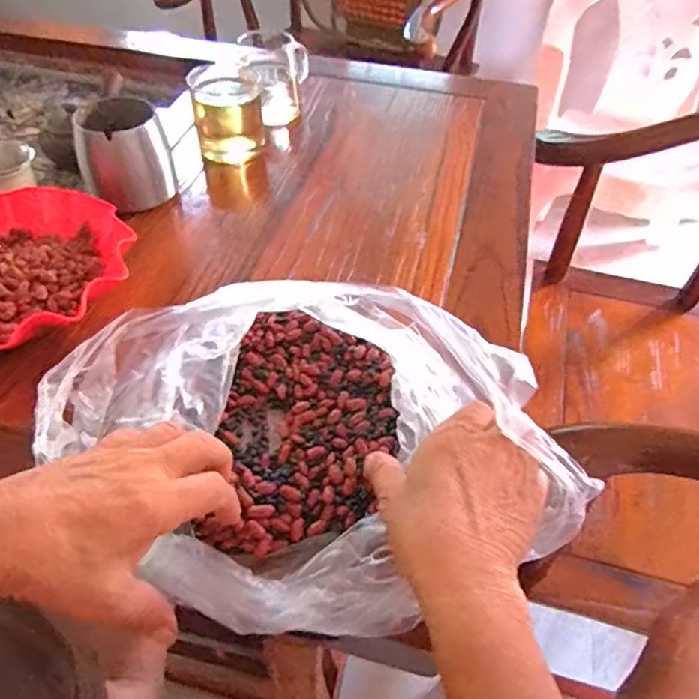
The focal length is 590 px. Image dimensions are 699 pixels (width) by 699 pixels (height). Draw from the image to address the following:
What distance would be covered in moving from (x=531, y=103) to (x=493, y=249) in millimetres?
331

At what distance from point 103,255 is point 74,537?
0.301 metres

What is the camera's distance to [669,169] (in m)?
1.324

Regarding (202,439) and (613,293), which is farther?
(613,293)

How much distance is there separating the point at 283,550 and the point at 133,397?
0.504ft

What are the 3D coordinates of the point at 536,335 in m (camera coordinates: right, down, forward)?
(0.271, -0.020, 0.859)

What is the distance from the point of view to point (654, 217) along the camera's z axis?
5.652 ft

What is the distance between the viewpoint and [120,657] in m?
0.576

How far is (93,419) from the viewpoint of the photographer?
15.04 inches

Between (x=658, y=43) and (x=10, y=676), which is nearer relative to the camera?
(x=10, y=676)

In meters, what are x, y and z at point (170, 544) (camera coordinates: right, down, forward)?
(-0.100, 0.109, 0.332)

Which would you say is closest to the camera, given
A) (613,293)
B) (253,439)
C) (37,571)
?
(37,571)

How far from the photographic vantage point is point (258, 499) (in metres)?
0.372

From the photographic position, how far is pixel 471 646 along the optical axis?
0.819 feet

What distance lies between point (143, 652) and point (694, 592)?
21.12 inches

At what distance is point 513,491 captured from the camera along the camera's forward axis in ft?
1.022

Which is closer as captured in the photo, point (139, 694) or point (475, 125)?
point (139, 694)

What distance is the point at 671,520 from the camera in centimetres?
65.8

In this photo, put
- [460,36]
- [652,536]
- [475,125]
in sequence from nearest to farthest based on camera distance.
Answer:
[652,536], [475,125], [460,36]

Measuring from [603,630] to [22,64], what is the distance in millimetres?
1310

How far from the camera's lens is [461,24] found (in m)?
1.311

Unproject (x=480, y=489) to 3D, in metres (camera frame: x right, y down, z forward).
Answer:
(0.066, 0.071, 0.300)

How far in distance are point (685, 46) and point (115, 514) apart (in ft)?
5.328
